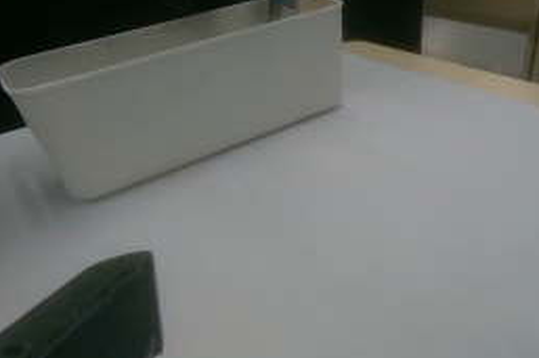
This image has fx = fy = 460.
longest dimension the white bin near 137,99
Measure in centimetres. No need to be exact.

26 centimeters

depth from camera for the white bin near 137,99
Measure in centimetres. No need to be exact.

34 centimeters

